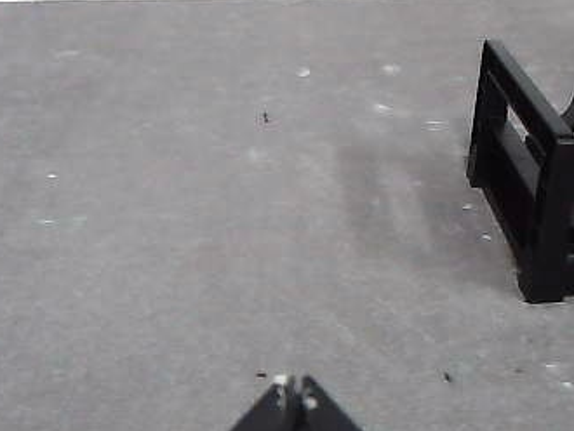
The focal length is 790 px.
how far behind the point at (531, 424), depth-wise, is the point at (456, 40)? Give it in meters. No need to be exact. Tell me briefly.
Answer: That's about 0.35 m.
depth from camera for the bare table @ (73, 211)
Give it in meters. No need to be exact. Tell me briefly.
Answer: Looks like 0.41 m.
In this picture, how far from the camera is the point at (171, 259)? Give it in meters. No need to be exact. Tell me briefly.
Answer: The point at (171, 259) sits about 0.37 m away.
Range to the point at (418, 72)? Give it in meters. No need to be exact. Tell me briefly.
Answer: It's about 0.58 m away.
Next: the point at (472, 207) or the point at (171, 0), which is closer to the camera? Tell me briefly.
Answer: The point at (472, 207) is nearer the lens.
From the camera, how far is the point at (204, 405)? Give it in meters. No need to be exact. Tell me briefly.
Answer: It's about 0.29 m away.
